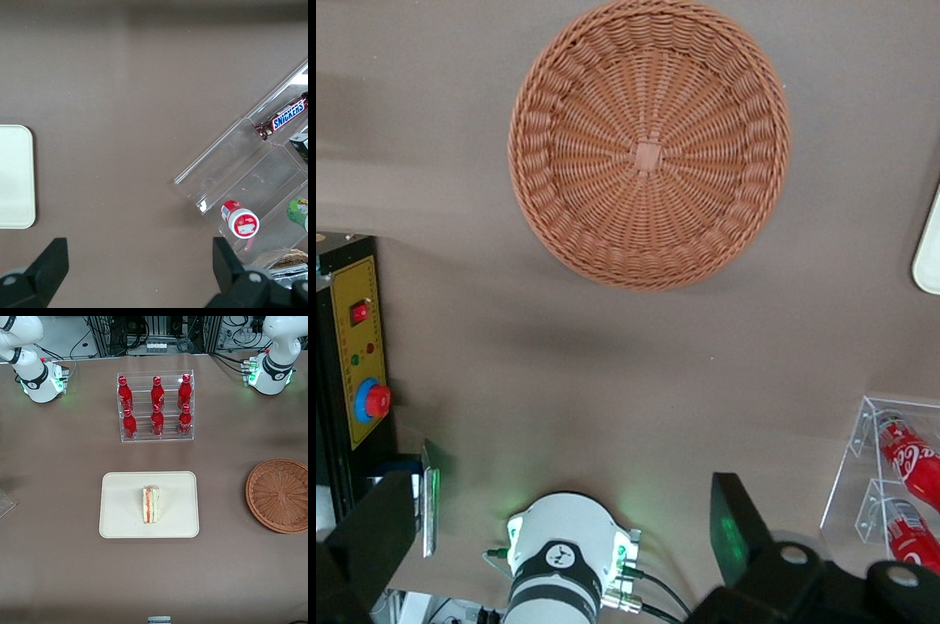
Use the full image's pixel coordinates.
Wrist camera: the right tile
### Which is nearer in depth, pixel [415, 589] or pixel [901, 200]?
Pixel [901, 200]

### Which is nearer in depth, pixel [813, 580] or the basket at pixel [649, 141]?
Pixel [813, 580]

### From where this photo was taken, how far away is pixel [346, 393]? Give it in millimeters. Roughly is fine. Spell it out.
Five hundred eighty millimetres

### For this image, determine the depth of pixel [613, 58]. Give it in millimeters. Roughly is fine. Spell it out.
Five hundred thirty-seven millimetres

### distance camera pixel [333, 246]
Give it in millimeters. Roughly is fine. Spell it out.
Five hundred fifty-four millimetres

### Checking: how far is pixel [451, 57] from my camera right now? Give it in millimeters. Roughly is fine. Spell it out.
Five hundred fifty-seven millimetres

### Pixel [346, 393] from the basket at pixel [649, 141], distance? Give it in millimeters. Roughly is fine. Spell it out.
Four hundred fifty-nine millimetres

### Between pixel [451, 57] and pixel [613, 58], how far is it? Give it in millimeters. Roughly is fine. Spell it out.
One hundred eighty-three millimetres

